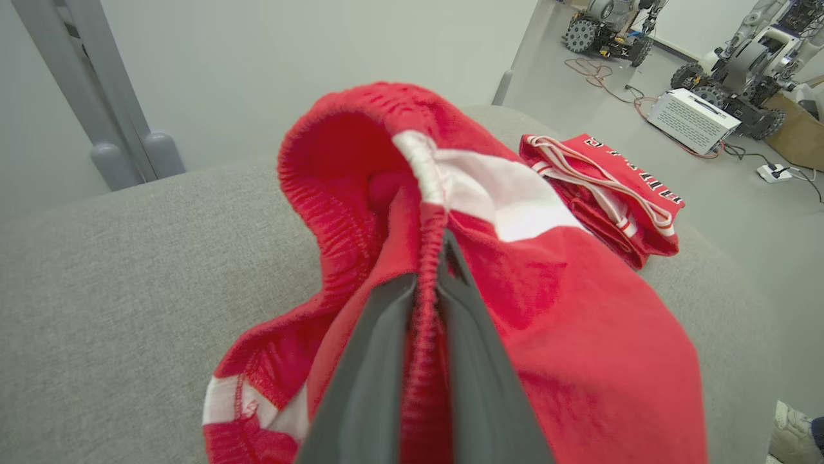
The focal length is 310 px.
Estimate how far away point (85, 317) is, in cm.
17.5
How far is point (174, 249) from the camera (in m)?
0.219
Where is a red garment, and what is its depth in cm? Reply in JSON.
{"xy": [619, 200], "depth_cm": 32.3}
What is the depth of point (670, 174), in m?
1.391
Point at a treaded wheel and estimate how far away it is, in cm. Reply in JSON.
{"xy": [582, 33], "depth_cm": 226.0}
